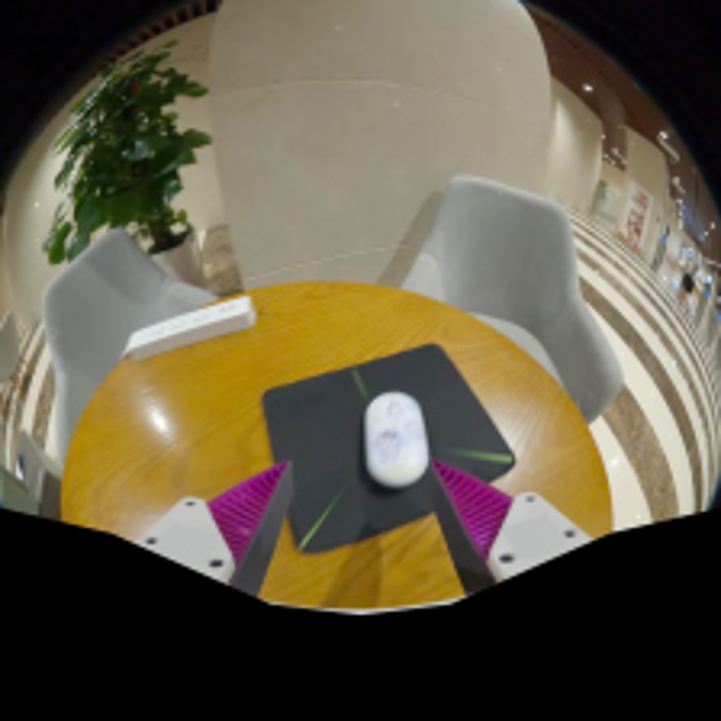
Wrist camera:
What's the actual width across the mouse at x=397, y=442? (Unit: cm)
approximately 5.9 centimeters
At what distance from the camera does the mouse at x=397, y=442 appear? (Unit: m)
approximately 0.256 meters
